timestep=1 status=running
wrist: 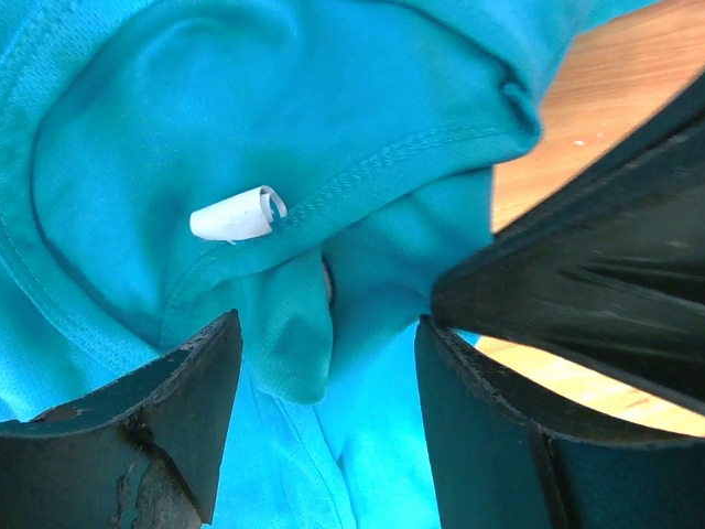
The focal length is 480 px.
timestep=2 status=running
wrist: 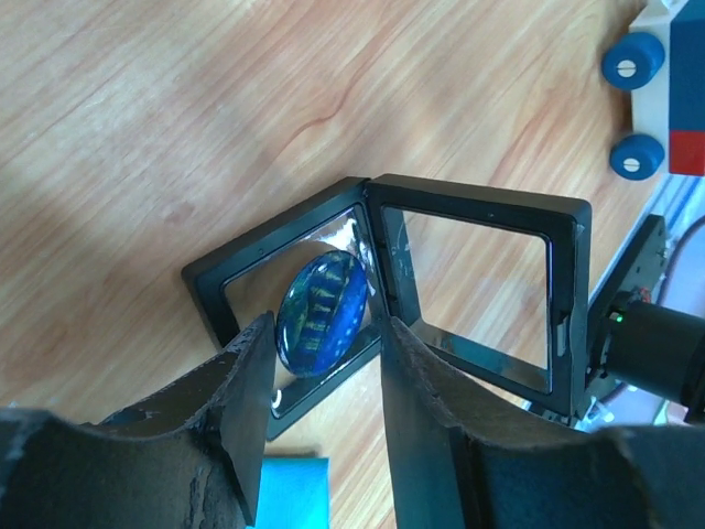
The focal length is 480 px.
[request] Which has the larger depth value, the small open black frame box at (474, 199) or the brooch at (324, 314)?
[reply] the brooch
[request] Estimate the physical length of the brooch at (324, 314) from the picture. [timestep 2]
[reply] 0.043 m
